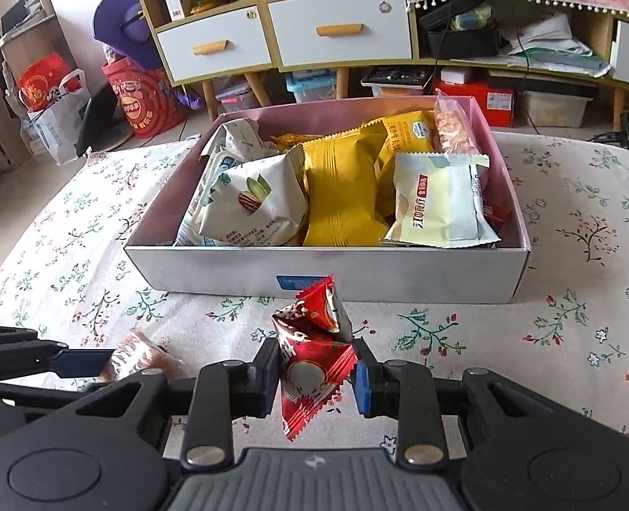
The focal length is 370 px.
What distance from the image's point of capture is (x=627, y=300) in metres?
0.18

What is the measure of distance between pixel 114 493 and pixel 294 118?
34.9 centimetres

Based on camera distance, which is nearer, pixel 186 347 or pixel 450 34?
pixel 186 347

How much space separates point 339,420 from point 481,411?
0.394ft

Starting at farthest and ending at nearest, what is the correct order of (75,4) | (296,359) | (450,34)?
(75,4)
(450,34)
(296,359)

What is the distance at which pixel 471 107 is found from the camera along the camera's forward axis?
296mm

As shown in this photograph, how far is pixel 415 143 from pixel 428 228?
0.319 feet

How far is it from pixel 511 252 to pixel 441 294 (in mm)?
49

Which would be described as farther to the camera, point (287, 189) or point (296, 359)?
point (287, 189)

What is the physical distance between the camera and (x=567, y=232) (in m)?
0.23

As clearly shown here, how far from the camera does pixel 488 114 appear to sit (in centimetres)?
89.6

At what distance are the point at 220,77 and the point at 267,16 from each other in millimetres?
288

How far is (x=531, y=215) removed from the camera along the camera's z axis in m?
0.25

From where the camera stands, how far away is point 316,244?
21.1 cm

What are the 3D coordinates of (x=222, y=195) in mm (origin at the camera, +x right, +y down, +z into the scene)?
(-55, -36, 215)

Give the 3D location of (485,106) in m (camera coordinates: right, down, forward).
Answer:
(0.470, -0.413, 0.882)

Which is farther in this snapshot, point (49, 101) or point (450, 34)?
point (49, 101)

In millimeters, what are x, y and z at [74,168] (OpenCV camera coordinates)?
(-1059, -391, 1352)

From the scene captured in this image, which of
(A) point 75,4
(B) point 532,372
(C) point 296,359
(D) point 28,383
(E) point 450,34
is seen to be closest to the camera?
(C) point 296,359

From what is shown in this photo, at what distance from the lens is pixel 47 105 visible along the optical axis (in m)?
1.18

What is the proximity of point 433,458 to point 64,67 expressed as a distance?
1.83m

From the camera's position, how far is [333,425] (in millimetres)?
173

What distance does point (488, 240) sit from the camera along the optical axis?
0.17m
